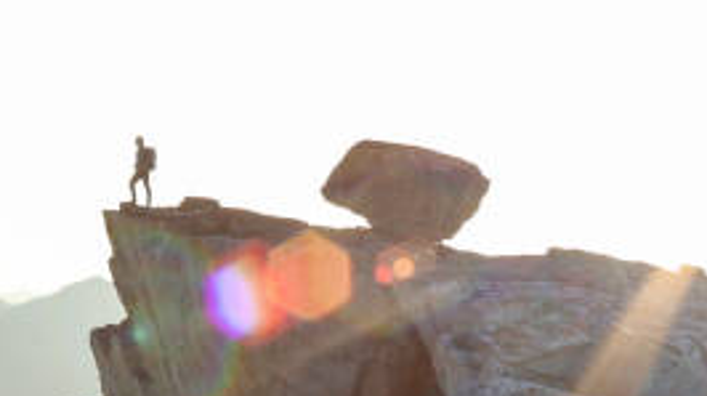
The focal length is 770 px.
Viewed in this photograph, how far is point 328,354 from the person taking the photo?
2493cm

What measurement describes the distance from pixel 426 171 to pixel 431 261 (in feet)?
14.7

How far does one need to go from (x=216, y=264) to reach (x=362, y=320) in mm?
5944

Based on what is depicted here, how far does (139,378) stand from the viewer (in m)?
35.5

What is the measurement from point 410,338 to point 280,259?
5357 mm

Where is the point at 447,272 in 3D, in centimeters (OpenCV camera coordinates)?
(333, 268, 2659)

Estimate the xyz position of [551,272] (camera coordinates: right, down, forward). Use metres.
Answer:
(7.26, 2.79, 27.52)

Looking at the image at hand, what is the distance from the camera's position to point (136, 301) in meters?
34.0

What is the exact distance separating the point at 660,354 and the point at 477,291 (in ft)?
21.9

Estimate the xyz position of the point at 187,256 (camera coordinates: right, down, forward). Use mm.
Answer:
(-6140, 2270, 28815)

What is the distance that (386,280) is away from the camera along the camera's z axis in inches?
1028

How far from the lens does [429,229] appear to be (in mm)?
30477

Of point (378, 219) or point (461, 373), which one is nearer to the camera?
point (461, 373)

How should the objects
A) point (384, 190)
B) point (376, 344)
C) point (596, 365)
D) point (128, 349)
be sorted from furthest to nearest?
point (128, 349)
point (384, 190)
point (376, 344)
point (596, 365)

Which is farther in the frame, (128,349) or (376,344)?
(128,349)

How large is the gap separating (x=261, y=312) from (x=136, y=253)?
8.09 m

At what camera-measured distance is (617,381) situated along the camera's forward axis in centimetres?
1915

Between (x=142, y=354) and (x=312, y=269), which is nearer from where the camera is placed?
(x=312, y=269)

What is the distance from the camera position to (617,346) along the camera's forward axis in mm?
20090

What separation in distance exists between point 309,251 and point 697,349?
12806mm

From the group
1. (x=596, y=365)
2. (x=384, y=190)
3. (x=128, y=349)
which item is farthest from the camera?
(x=128, y=349)

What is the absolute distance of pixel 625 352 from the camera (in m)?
19.8

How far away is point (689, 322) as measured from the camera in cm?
2281
